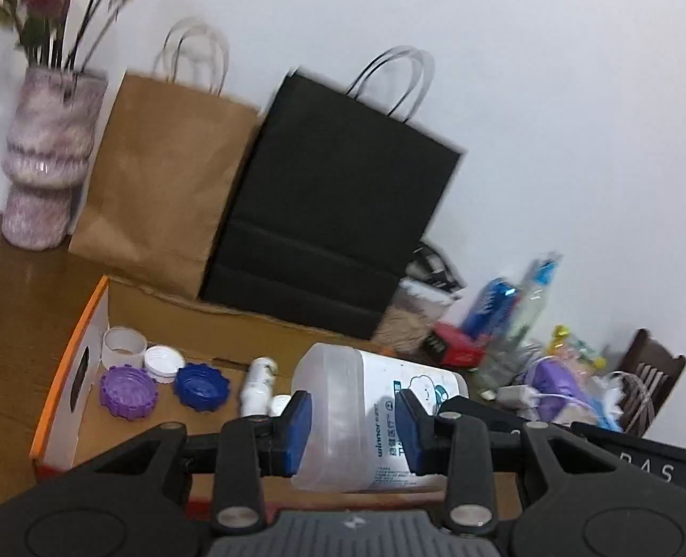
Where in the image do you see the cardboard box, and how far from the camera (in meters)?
(65,374), 0.215 meters

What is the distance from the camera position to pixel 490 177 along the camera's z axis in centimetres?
65.3

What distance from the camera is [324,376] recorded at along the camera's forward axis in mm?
156

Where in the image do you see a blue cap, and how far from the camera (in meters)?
(201, 387), 0.343 meters

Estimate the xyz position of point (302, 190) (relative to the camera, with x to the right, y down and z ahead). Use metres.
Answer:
(-0.050, -0.110, 0.485)

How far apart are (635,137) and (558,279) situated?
38.7cm

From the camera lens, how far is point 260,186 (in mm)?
472

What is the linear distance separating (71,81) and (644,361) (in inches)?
54.37

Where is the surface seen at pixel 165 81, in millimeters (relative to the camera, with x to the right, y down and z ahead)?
(-234, -262, 442)

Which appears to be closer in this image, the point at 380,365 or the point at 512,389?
the point at 380,365

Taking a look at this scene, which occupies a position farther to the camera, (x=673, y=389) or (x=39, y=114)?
(x=673, y=389)

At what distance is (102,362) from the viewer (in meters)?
0.321

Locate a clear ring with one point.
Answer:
(124, 347)

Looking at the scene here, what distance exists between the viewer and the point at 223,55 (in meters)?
0.478

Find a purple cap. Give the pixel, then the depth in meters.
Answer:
(130, 391), 0.293 meters

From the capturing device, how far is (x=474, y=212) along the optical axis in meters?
0.677

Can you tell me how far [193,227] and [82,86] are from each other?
0.801 ft

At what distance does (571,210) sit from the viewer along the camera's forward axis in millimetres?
718

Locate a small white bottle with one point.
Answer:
(260,387)

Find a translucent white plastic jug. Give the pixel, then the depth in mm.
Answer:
(374, 417), 149 mm

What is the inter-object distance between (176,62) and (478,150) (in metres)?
0.497

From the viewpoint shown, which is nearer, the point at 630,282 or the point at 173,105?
the point at 173,105

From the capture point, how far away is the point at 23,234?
40.5 centimetres
